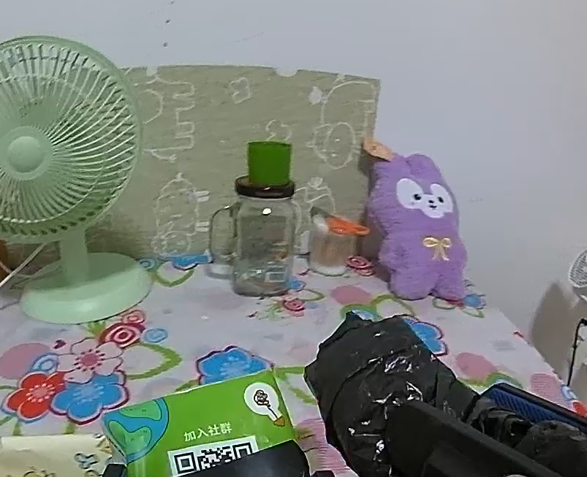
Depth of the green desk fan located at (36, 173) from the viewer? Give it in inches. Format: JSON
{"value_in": 14.3}
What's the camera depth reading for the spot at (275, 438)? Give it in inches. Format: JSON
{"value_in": 4.3}
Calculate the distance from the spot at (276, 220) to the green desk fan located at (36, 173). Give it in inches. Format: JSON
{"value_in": 10.8}
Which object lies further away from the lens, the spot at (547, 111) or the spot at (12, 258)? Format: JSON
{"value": "spot at (547, 111)"}
